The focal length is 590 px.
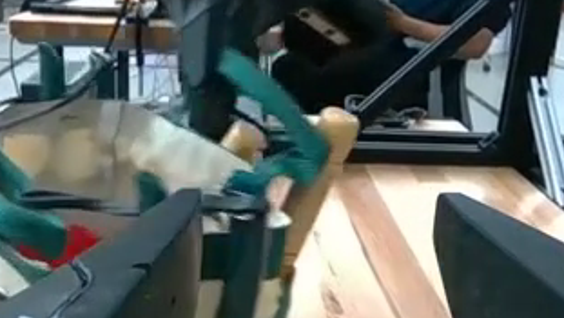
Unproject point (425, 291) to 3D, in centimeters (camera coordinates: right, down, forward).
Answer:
(10.8, 9.9, 45.0)

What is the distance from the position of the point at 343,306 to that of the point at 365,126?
0.300 metres

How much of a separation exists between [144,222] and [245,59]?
0.182 m

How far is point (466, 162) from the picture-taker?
70.7 centimetres

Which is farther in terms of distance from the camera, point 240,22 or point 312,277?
point 312,277

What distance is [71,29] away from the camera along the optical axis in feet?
5.226

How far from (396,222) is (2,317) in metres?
0.513

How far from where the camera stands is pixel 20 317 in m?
0.064

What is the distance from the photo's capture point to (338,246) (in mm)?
508

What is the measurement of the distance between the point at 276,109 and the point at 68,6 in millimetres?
1702

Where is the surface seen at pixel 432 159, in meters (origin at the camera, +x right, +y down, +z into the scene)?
(0.179, -0.001, 0.705)

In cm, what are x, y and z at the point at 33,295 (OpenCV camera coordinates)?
(-2.9, 1.6, 6.9)

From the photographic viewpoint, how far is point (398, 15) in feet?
6.405

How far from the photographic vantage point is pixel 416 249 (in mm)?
510

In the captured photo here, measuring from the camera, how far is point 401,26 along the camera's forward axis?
1.951 m

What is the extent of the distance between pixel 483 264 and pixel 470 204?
0.013 meters

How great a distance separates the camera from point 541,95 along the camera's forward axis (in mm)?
665

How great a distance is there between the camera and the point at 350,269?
0.475 meters

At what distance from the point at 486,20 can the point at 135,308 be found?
646mm
